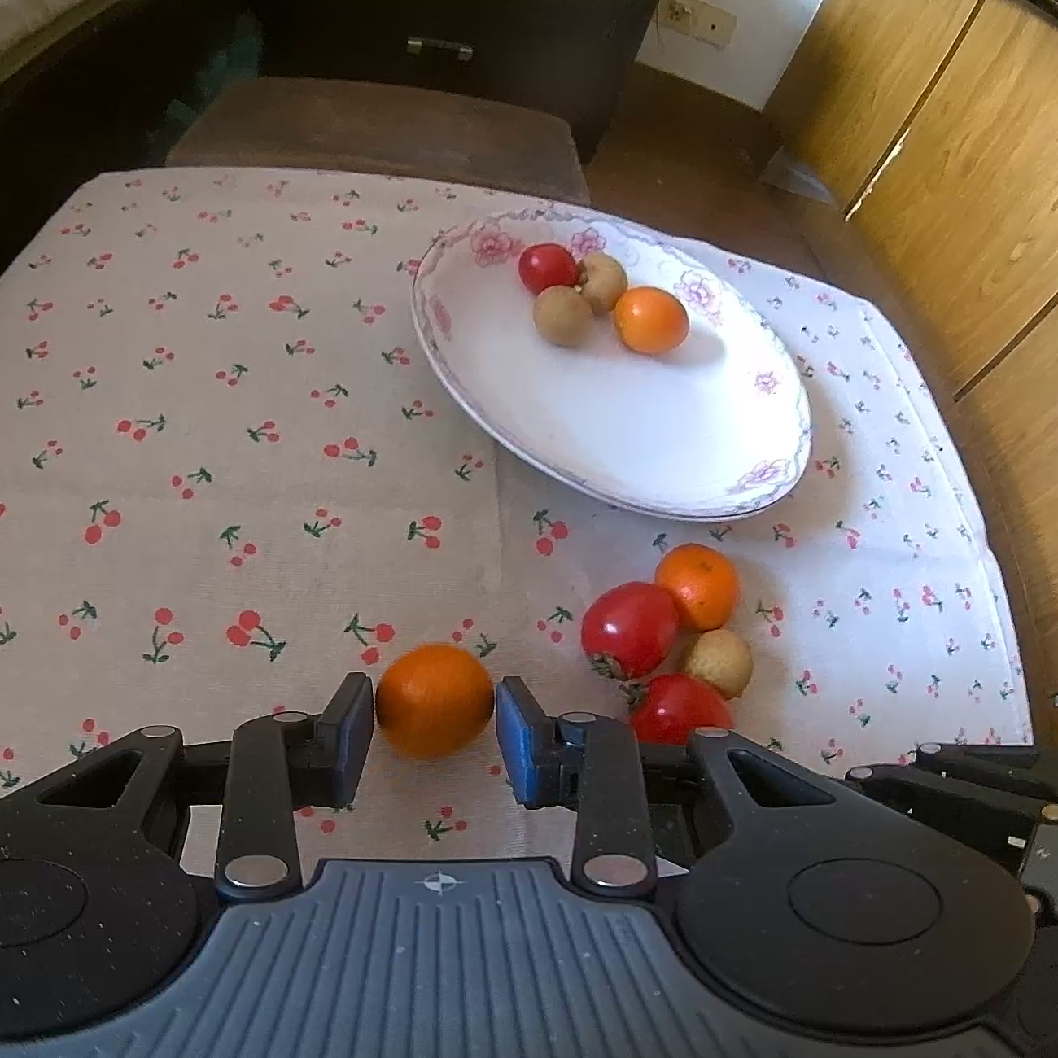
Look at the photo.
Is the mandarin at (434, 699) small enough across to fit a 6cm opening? Yep
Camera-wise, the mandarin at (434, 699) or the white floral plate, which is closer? The mandarin
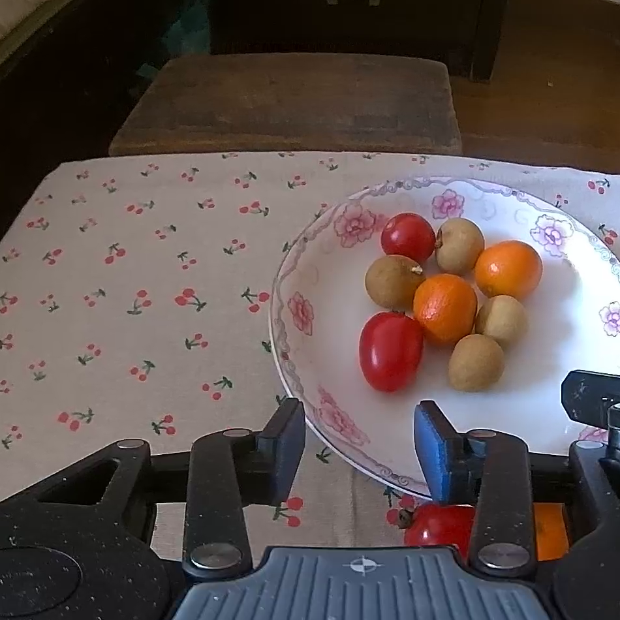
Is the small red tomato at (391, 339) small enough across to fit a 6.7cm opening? Yep
